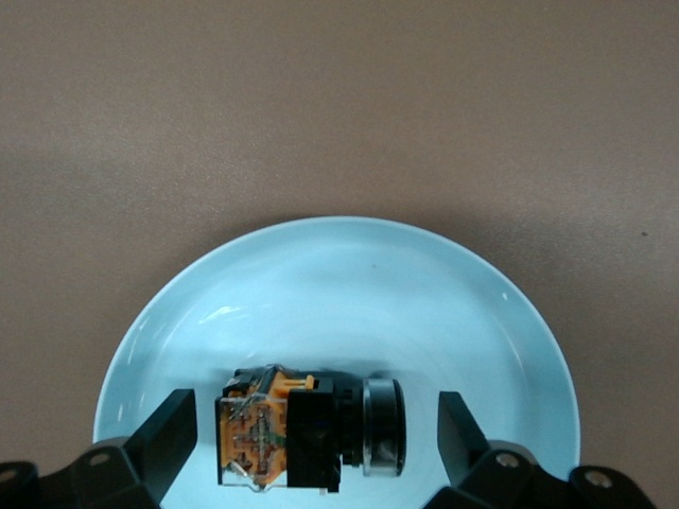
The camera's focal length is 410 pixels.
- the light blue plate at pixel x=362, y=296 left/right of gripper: right
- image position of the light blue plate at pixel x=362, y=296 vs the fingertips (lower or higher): higher
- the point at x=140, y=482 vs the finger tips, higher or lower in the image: lower
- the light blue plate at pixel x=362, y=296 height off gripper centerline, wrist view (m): up: 0.05
